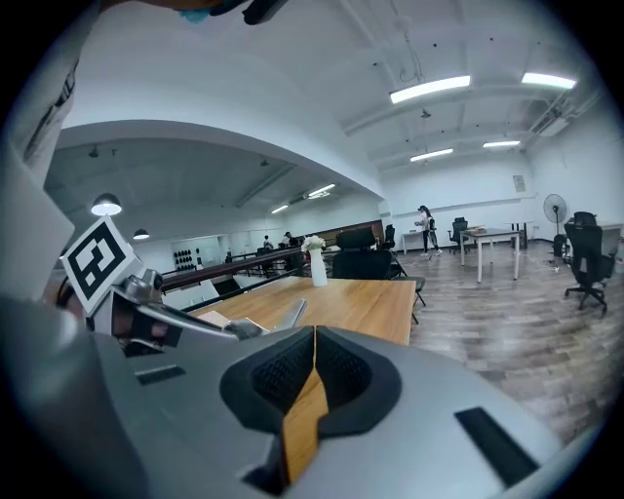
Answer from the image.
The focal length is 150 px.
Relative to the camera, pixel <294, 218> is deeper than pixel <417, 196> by 1.9 meters.
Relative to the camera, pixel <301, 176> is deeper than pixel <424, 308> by 3.2 meters.
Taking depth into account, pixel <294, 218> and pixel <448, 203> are 5.9 meters apart.
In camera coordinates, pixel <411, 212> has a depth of 4.6 meters.
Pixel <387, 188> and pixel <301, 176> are 3.1 meters apart.
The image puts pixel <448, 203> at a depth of 3.8 meters.
